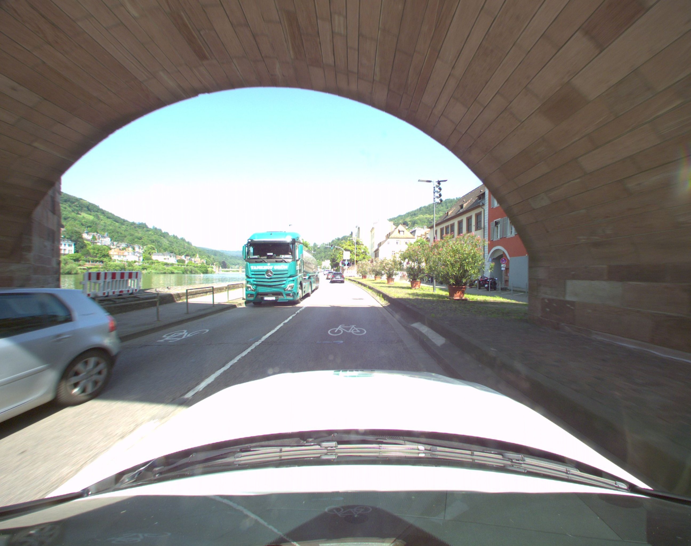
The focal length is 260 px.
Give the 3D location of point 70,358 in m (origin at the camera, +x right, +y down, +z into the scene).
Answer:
(-3.23, 1.00, 2.99)

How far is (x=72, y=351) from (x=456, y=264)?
35.7 ft

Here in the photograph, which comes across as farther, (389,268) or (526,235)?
(389,268)

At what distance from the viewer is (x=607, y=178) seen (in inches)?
135

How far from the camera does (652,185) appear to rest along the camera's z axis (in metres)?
3.05

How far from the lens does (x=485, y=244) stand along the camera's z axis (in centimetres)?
1133

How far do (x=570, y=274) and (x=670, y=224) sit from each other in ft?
5.60

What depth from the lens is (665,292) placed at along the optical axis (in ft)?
10.7

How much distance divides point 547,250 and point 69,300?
304 inches

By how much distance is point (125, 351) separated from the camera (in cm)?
376

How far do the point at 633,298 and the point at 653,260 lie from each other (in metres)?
0.59

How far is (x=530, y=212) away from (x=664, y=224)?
198 cm

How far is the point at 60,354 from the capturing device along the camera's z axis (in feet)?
9.54

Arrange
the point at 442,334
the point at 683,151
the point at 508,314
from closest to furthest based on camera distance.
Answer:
the point at 683,151 → the point at 442,334 → the point at 508,314

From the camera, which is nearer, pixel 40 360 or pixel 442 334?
pixel 40 360

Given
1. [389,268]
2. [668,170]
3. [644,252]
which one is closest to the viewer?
[668,170]

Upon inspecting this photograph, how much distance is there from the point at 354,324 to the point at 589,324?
17.2ft

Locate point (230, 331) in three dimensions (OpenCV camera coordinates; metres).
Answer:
(-3.32, 1.64, 7.15)

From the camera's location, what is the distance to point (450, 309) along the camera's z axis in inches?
311

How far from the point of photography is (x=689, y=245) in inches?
118

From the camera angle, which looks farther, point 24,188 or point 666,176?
point 24,188

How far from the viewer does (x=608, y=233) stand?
3.82 m

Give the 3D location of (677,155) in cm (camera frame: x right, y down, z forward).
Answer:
(344, -120, 272)
